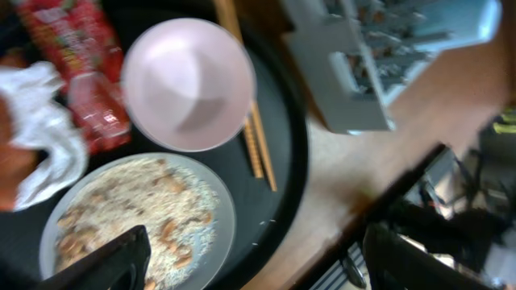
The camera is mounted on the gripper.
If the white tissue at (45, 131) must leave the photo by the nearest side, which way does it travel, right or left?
left
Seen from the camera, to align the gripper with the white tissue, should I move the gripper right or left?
left
